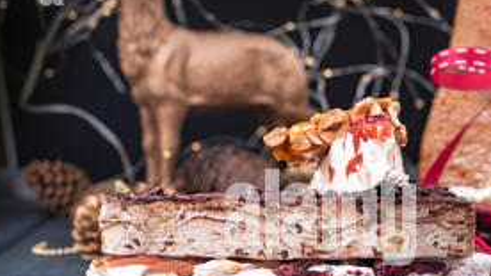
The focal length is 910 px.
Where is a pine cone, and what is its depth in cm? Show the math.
Pixel: (56, 184)
Opposite edges: (22, 171), (80, 193)
Span in the image = √((80 − 22)² + (193 − 171)²) = 62 px
Physical span ≈ 4.5 cm
Distance = focal length × physical span / span in the image = 910 × 4.5 / 62 = 66.0 cm
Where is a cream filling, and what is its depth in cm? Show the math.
Pixel: (362, 173)
Opposite edges: (313, 173), (401, 159)
Span in the image = √((401 − 313)² + (173 − 159)²) = 89 px
Physical span ≈ 3.5 cm
Distance = focal length × physical span / span in the image = 910 × 3.5 / 89 = 35.8 cm
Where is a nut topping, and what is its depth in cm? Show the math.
Pixel: (330, 130)
Opposite edges: (267, 146), (399, 109)
Span in the image = √((399 − 267)² + (146 − 109)²) = 137 px
Physical span ≈ 5.6 cm
Distance = focal length × physical span / span in the image = 910 × 5.6 / 137 = 37.2 cm
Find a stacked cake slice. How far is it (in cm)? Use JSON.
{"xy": [299, 246], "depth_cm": 34.8}
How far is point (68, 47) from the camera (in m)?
0.683
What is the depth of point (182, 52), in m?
0.589
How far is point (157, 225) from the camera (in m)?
0.354
